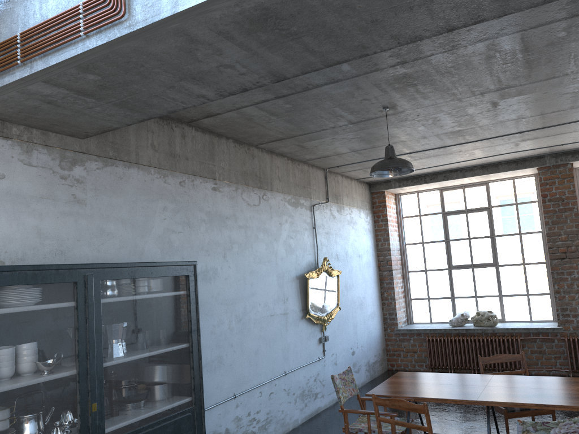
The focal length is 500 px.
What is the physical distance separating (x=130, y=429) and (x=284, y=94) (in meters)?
3.29

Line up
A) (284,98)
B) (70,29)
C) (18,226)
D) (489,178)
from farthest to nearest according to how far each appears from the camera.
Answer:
1. (489,178)
2. (284,98)
3. (18,226)
4. (70,29)

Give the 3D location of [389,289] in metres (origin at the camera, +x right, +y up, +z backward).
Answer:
(2.07, -1.50, -10.42)

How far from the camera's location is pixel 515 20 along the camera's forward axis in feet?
12.5

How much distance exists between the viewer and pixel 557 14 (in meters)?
3.76

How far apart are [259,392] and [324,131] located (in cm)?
341

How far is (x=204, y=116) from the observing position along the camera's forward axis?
5517 mm

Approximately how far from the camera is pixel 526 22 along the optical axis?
3.85 m

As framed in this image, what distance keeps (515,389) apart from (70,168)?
4466mm

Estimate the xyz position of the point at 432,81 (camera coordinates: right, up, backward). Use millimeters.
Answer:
(1408, 1341, -4944)

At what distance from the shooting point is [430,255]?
10.8 m

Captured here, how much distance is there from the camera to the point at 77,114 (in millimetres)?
3779

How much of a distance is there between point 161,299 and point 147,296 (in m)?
0.16

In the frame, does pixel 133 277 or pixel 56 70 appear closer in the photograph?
pixel 56 70

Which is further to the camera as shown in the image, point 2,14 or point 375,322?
point 375,322

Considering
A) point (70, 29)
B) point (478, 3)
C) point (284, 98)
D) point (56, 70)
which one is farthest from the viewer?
point (284, 98)

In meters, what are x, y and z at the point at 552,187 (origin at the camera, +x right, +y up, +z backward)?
(4.73, 0.52, -9.03)

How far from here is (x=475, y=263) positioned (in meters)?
10.3

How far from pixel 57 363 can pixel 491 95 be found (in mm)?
4919

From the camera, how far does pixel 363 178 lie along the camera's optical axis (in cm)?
1000

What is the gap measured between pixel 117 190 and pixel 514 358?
4.84 meters

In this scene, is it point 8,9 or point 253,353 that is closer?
point 8,9

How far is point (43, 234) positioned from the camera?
3.98 m
